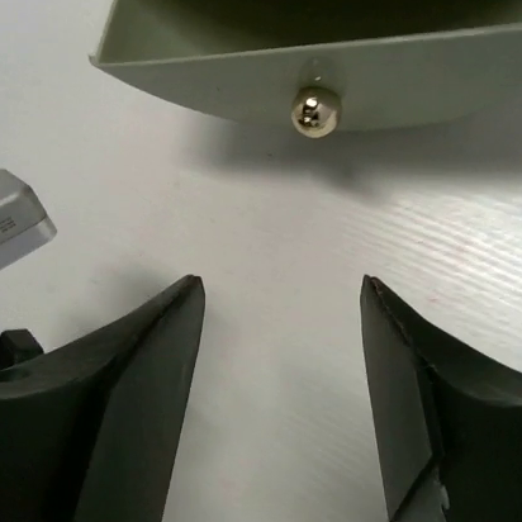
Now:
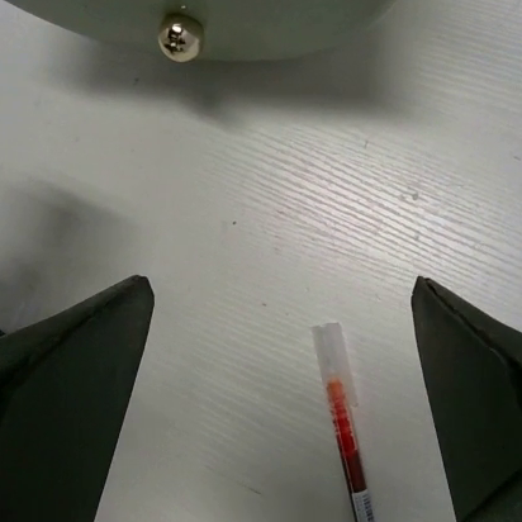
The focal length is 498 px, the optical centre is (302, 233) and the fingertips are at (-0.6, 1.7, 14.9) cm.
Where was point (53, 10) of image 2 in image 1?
[188, 96]
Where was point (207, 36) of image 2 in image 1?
[344, 106]
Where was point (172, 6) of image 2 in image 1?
[306, 80]
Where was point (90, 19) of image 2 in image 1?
[223, 101]
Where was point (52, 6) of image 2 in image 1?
[187, 92]
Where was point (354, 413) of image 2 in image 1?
out of view
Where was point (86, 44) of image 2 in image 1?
[222, 125]
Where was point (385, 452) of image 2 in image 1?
out of view
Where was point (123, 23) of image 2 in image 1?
[256, 102]
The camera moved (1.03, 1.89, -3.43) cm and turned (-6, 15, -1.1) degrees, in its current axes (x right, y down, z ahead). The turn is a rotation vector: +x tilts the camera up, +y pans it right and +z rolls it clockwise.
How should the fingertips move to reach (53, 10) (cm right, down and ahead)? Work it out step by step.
In image 1: (188, 96)
Lens distortion: small, but the parallax is too slight for a reliable depth
Depth by eye: about 24.9 cm
Right of the camera: about -12.6 cm
Down from the camera: about -11.3 cm
From the fingertips = (right, down, depth) - fingertips = (-12.6, -11.3, 24.9) - (-0.6, 1.7, 14.9) = (-12.0, -13.0, 10.0) cm
Between the fingers? no
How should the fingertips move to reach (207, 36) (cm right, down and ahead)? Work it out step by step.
In image 1: (344, 106)
Lens distortion: small, but the parallax is too slight for a reliable depth
Depth by eye: about 25.5 cm
Right of the camera = (x - centre x) * depth / focal length = (207 - 302) * 25.5 / 498 = -4.9 cm
Down from the camera = (y - centre y) * depth / focal length = (36 - 233) * 25.5 / 498 = -10.1 cm
From the fingertips = (right, down, depth) - fingertips = (-4.9, -10.1, 25.5) - (-0.6, 1.7, 14.9) = (-4.3, -11.8, 10.6) cm
Between the fingers? no
